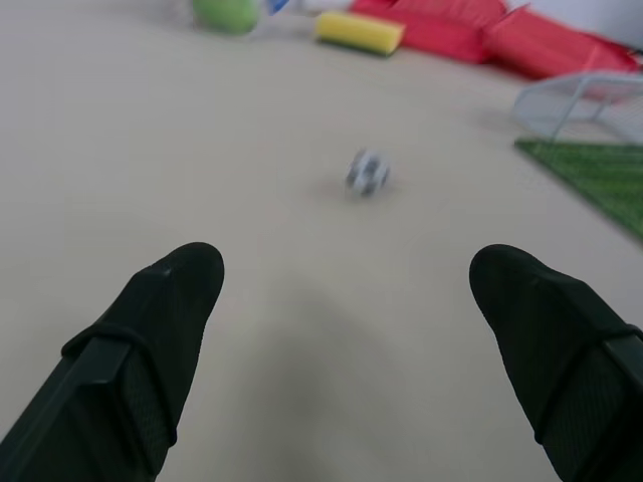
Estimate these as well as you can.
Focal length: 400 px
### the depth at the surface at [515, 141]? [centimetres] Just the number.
31.3

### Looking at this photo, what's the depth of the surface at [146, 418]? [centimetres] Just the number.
6.4

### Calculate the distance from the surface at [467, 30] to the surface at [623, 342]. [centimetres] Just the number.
58.9

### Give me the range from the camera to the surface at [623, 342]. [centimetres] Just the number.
6.2

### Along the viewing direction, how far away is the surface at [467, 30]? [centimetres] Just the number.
54.0

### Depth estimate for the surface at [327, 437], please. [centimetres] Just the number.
10.8

